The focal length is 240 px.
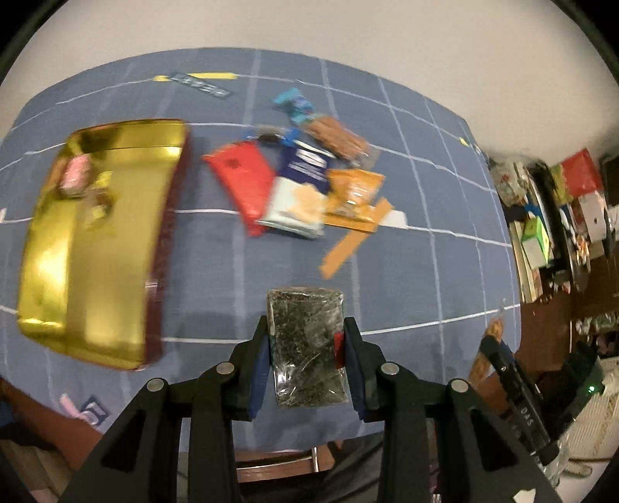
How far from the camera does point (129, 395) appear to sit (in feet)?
0.505

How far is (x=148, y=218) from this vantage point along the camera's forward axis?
0.200 metres

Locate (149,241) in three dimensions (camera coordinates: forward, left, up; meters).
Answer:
(0.196, 0.156, 0.021)

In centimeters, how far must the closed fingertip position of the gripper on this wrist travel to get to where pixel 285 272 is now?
10.4

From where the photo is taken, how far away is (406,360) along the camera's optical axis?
9.63 inches

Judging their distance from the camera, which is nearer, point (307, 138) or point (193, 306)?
point (193, 306)

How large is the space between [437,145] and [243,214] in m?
0.385

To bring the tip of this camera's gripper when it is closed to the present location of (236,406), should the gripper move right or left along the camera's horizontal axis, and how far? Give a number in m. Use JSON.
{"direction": "left", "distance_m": 0.023}

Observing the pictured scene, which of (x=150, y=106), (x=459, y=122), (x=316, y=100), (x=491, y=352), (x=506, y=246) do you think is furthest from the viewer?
(x=459, y=122)

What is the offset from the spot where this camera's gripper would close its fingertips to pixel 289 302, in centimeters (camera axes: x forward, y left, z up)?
(-1.9, 0.9, 1.6)

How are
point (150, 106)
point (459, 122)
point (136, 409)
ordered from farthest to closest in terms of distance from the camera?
point (459, 122), point (150, 106), point (136, 409)

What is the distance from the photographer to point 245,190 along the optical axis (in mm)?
224

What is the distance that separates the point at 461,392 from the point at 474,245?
357 millimetres

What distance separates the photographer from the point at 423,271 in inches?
11.01

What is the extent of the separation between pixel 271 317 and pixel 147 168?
0.759 ft

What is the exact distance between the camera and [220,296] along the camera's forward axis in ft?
0.678

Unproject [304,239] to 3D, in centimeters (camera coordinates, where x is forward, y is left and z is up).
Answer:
(24.2, 0.4, 2.4)

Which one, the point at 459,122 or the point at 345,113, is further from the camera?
the point at 459,122

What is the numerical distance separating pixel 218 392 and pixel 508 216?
797 millimetres

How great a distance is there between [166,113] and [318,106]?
0.218 m

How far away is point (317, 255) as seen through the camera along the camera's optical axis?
24.2 cm

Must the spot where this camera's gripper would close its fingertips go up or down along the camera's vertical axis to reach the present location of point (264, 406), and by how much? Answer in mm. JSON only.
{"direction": "down", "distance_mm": 98}

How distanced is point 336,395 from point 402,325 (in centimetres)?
17.9

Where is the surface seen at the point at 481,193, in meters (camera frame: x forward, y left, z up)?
(0.378, -0.351, 0.142)

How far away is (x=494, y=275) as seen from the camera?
334 millimetres

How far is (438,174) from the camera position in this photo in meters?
0.340
